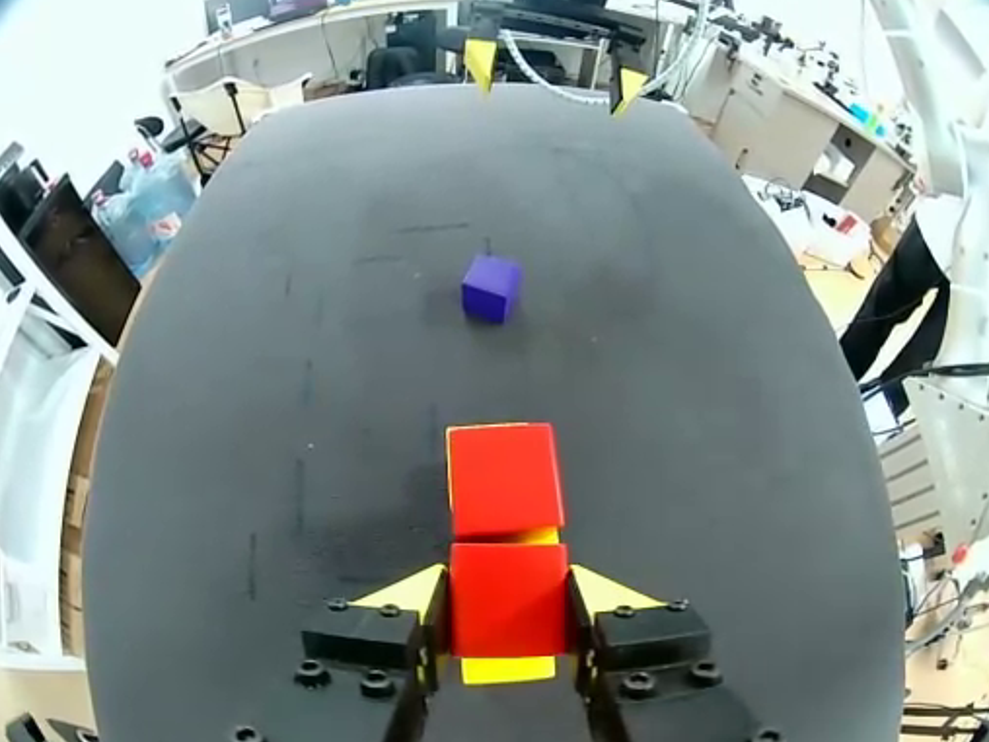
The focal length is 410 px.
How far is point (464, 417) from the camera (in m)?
0.250
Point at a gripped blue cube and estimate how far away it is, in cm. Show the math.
Location: (493, 279)
Edge pixels: (465, 281), (517, 296)
Size in the image = sqrt((517 - 465)^2 + (296 - 281)^2) = 54 px
Actual size ≈ 3.5 cm
Depth = focal length * actual size / size in the image = 410 * 3.5 / 54 = 26.6 cm
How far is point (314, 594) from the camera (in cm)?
19.9
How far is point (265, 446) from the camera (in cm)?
23.1
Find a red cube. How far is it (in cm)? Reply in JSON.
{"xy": [507, 587], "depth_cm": 10.4}
